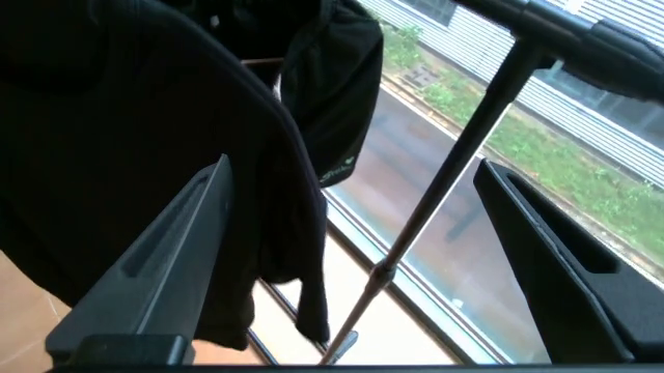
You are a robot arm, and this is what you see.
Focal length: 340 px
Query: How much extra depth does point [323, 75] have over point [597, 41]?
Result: Approximately 0.30m
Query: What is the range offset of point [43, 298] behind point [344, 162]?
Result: Approximately 0.48m
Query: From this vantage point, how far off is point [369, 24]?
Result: Approximately 0.45m
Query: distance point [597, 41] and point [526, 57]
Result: Approximately 0.03m
